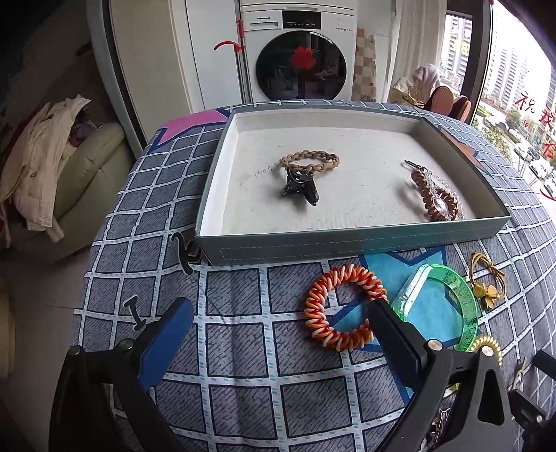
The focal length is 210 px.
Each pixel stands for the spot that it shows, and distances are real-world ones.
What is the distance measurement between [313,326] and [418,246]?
10.5 centimetres

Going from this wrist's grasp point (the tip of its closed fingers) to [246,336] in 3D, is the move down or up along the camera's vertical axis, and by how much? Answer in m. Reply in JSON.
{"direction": "down", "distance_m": 0.024}

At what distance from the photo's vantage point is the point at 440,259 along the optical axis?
0.462 feet

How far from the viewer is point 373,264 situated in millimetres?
144

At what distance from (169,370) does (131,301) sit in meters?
0.066

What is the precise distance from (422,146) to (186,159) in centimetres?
33.2

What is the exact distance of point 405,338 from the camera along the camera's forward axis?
0.072 m

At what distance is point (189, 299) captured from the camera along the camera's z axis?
0.131 m

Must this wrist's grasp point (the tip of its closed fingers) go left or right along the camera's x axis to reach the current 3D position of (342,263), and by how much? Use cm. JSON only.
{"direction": "right", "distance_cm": 4.4}

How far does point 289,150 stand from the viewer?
0.749ft

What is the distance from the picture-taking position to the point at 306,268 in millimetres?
144

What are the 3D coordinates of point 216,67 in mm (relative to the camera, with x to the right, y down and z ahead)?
(-335, -894, 824)

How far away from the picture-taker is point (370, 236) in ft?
0.417

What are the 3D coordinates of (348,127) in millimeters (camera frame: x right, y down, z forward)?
(97, -156, 264)

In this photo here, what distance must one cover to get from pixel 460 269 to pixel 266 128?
27.8 centimetres

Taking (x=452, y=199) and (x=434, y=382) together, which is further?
(x=452, y=199)

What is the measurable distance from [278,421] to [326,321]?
0.067 meters

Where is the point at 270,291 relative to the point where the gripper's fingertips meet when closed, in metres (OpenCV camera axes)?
(-0.006, 0.000, 0.006)

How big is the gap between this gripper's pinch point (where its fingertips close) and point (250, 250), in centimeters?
3.2

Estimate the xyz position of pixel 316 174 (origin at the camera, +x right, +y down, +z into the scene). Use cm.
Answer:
(3.5, -6.2, 20.0)

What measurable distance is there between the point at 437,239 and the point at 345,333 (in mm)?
105

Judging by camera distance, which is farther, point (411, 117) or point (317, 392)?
point (411, 117)

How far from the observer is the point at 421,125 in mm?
247

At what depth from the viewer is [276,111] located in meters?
0.247

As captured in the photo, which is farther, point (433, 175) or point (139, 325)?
point (433, 175)

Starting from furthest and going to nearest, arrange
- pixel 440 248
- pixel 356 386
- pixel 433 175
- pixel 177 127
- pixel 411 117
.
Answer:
pixel 177 127 > pixel 411 117 > pixel 433 175 > pixel 440 248 > pixel 356 386

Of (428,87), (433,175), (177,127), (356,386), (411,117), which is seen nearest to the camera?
(356,386)
